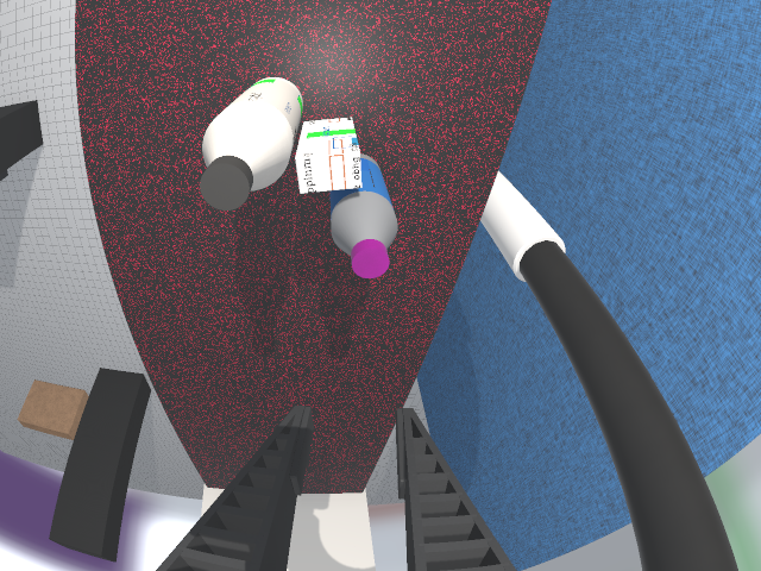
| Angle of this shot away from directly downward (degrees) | 41 |
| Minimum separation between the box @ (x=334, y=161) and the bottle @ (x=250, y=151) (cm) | 0.5 |
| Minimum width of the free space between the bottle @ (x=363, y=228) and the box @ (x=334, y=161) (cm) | 1.1 |
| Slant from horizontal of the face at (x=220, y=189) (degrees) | 0 |
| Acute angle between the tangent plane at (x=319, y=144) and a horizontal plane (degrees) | 90 |
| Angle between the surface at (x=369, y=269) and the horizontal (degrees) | 0 |
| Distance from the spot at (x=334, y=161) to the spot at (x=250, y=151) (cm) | 9.0 |
